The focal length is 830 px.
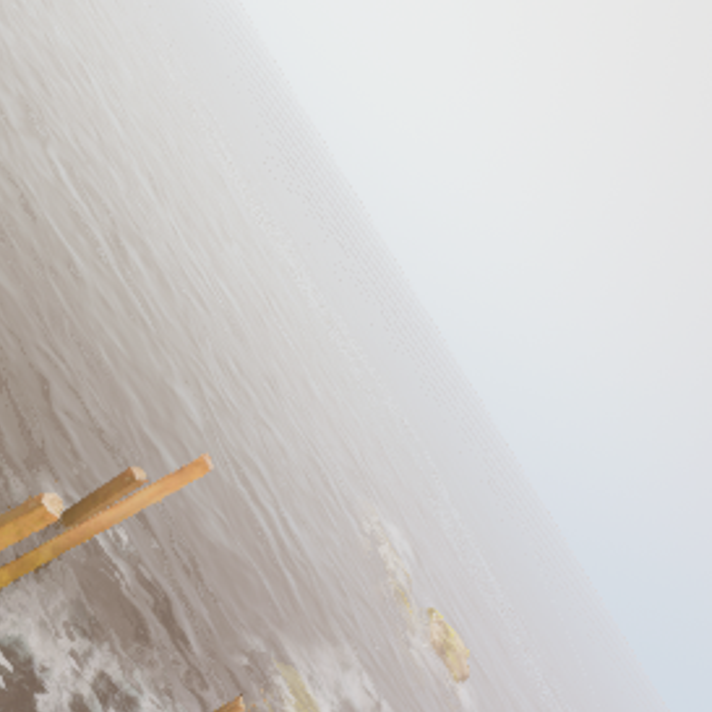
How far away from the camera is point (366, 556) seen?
45730 mm

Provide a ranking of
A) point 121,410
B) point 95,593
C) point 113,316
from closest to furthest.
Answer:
point 95,593 → point 121,410 → point 113,316

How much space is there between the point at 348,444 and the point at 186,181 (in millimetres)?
22900

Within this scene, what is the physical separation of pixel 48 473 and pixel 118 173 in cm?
2786

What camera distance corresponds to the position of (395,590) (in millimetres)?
44865

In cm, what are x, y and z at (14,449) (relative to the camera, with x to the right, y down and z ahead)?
(-855, 239, 2039)

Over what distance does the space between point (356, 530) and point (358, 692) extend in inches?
621

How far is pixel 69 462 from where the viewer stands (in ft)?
73.8

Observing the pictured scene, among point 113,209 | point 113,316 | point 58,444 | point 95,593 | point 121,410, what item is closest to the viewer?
point 95,593

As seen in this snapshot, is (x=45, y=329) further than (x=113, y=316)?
No

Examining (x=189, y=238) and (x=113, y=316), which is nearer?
(x=113, y=316)

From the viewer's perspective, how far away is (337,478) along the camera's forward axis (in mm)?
52295

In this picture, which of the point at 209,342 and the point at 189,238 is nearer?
the point at 209,342

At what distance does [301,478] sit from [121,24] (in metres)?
51.9

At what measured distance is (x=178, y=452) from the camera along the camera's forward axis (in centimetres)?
3026

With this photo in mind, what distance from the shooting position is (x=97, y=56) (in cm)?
5857

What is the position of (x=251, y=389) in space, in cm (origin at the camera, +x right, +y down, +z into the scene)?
(-581, 198, 4518)

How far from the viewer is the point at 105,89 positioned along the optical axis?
54.6m

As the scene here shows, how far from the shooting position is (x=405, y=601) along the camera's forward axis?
45.4 meters

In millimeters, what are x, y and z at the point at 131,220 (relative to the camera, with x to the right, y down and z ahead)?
(-11474, -6711, 42505)

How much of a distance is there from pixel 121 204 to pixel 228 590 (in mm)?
22871

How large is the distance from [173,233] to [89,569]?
104 feet

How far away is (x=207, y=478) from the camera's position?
103 feet
